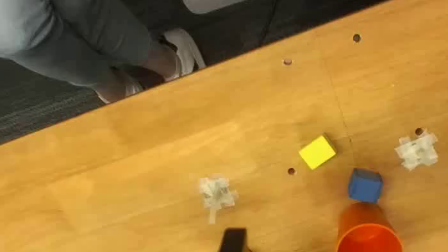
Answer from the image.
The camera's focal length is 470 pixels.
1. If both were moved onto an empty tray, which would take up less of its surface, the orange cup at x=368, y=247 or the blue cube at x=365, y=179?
The blue cube.
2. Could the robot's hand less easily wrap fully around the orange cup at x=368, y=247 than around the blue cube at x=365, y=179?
Yes.
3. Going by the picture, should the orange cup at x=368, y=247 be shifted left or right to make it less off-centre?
Left.
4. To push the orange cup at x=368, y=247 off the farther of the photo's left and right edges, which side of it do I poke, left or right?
Right.
